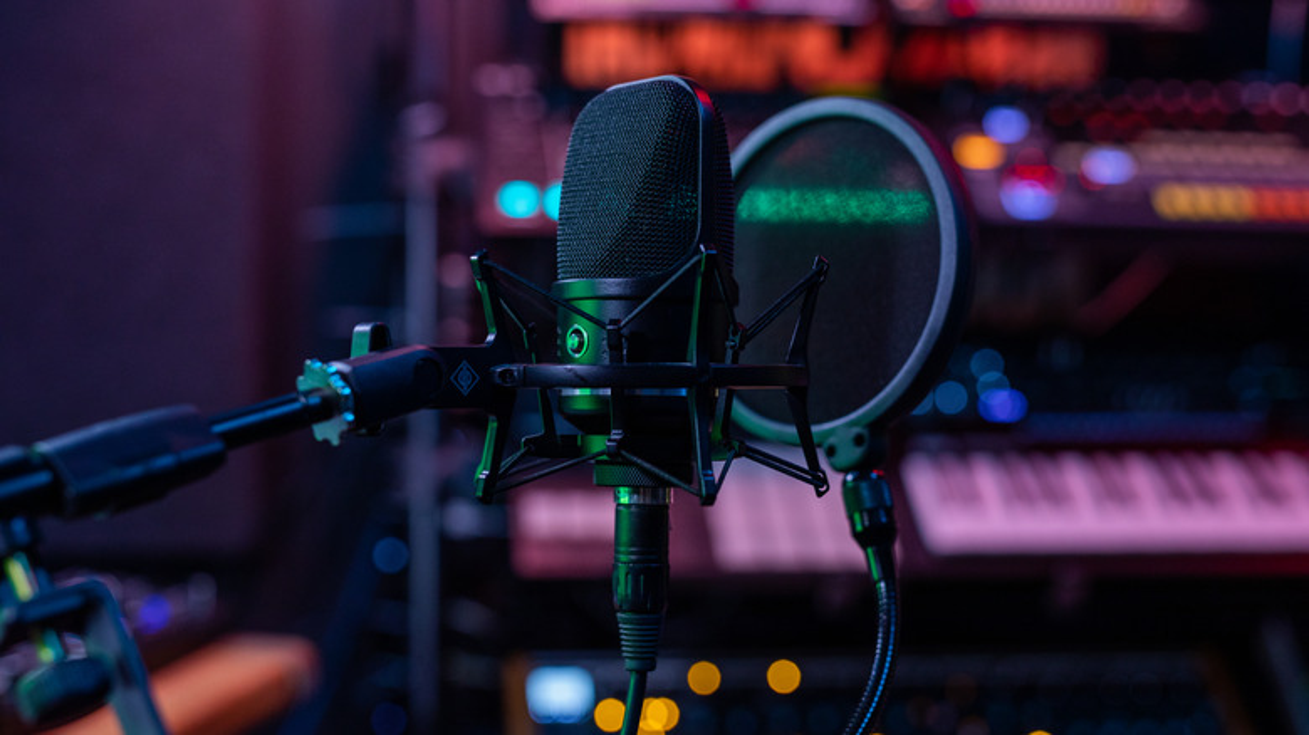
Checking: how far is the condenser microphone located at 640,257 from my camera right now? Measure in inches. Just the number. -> 24.2
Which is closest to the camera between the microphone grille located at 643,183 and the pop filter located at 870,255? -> microphone grille
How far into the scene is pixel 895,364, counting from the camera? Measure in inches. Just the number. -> 27.1
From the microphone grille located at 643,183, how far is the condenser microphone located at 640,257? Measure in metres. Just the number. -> 0.030
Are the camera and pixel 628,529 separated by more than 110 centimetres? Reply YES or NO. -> NO
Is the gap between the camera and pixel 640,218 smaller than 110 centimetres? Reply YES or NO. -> YES
